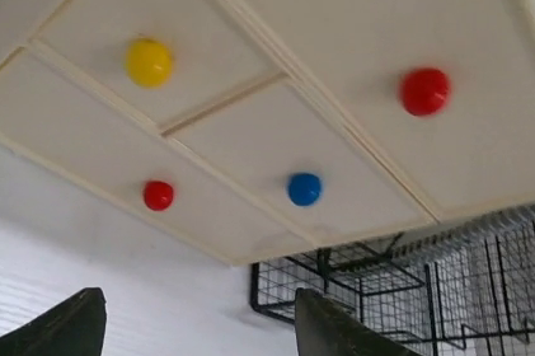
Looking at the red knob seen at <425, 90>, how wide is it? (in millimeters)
Roughly 18 millimeters
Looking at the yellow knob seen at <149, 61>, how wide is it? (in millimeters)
Roughly 18 millimeters
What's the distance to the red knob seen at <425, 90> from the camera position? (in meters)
Roughly 0.19 meters
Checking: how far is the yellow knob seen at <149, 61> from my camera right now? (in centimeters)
Roughly 19 centimeters
